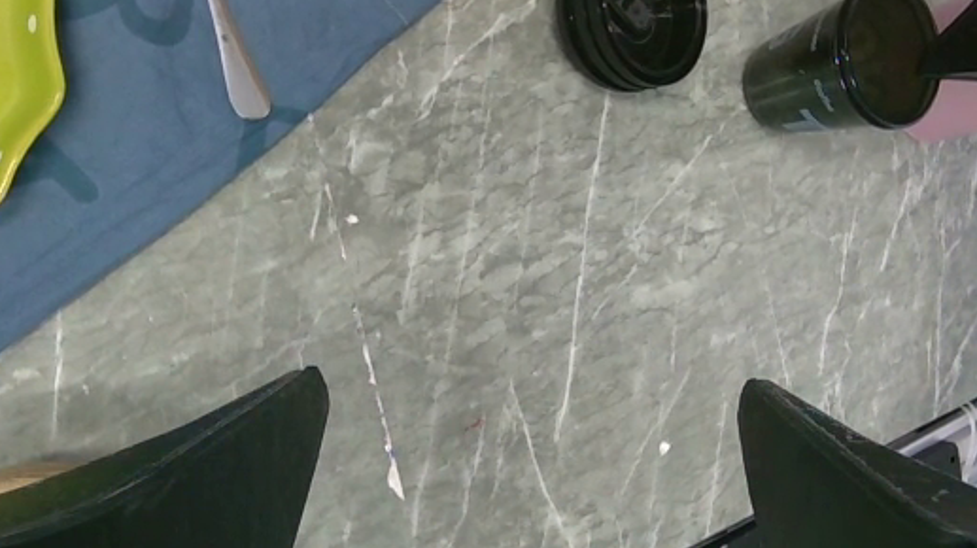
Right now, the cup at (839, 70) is 356 mm from the gripper tips.
